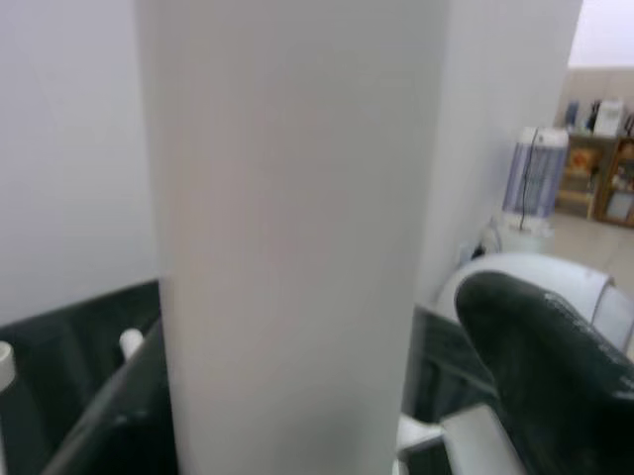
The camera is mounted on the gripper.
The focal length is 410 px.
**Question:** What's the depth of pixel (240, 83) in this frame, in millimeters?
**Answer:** Approximately 70 millimeters.

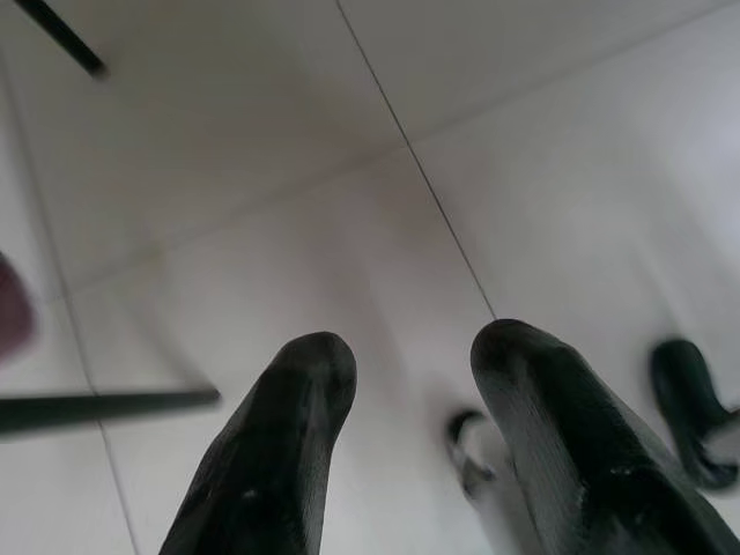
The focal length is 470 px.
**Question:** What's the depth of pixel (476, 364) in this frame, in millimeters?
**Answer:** Approximately 100 millimeters.

